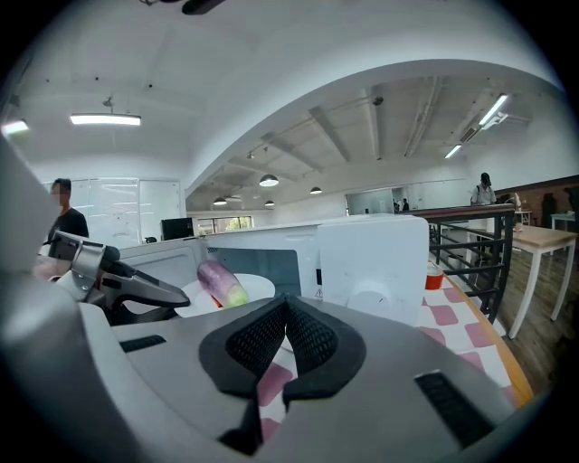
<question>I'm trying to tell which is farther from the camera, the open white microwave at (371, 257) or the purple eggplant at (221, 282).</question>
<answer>the purple eggplant</answer>
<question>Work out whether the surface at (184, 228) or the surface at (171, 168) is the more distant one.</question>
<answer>the surface at (171, 168)</answer>
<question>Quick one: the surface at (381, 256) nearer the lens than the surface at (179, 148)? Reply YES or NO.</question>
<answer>YES</answer>
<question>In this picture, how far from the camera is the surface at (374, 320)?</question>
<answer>2.6 in</answer>
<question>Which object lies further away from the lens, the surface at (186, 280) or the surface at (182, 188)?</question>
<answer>the surface at (182, 188)</answer>
